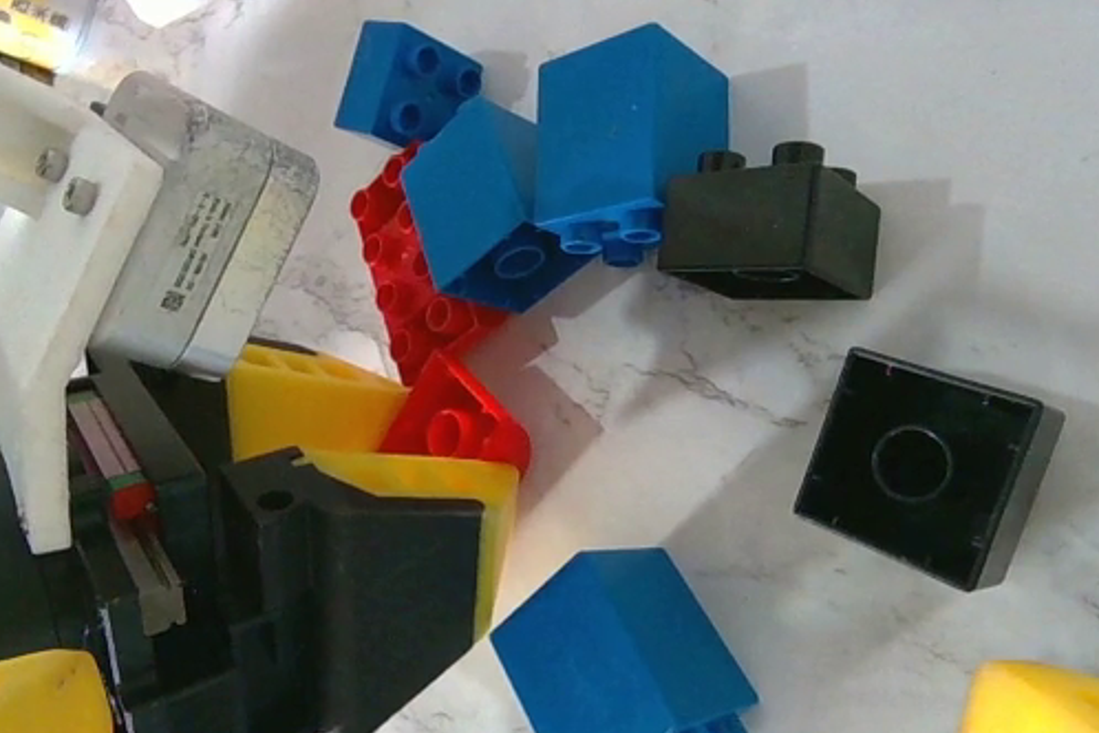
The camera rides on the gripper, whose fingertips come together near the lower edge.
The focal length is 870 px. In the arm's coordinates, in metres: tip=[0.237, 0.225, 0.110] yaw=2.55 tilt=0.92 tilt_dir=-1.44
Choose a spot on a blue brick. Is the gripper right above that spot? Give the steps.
Blue brick: at (630, 685)
Going straight down, the gripper lands at: (874, 638)
Offset right in the image: about -0.034 m
Offset up in the image: about -0.008 m
Image right, in the arm's axes = (cos(yaw), sin(yaw)) = (cos(2.55), sin(2.55)) = (-0.830, 0.558)
Image up, in the arm's axes = (-sin(yaw), cos(yaw)) = (-0.558, -0.830)
Move = offset right * image right + offset up * image up = -0.034 * (-0.830, 0.558) + (-0.008) * (-0.558, -0.830) = (0.033, -0.012) m
Goal = tip + move = (0.237, 0.225) + (0.033, -0.012) = (0.270, 0.213) m
Distance to move = sqrt(0.033^2 + (-0.012)^2) = 0.035 m
Lined up (within 0.02 m)? 0.035 >= 0.02, so no
